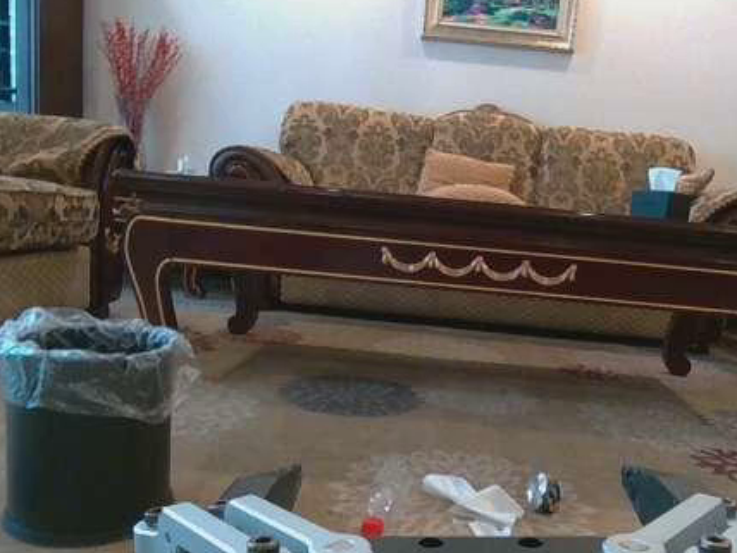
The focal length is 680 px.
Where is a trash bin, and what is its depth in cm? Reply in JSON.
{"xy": [92, 386], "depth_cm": 87.1}
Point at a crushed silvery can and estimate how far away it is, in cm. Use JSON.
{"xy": [545, 491], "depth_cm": 112.6}
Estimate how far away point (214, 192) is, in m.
1.549
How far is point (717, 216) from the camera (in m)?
2.665
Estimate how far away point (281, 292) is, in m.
2.829
